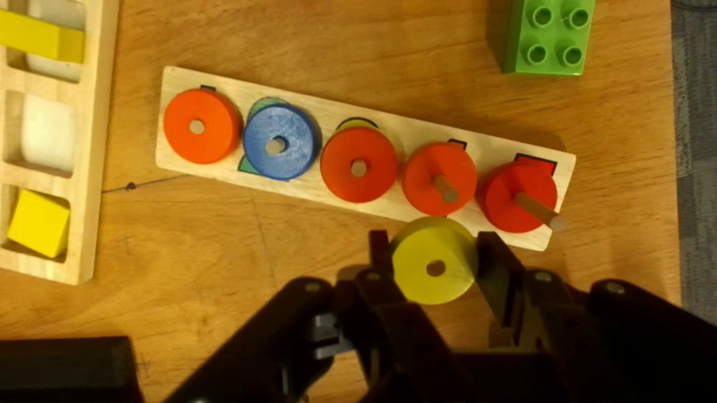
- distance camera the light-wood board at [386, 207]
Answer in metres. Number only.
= 0.218
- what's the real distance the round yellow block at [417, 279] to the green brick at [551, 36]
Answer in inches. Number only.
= 5.1
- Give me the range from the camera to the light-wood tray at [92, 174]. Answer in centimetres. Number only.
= 22.6
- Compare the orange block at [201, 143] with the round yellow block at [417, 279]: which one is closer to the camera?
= round yellow block
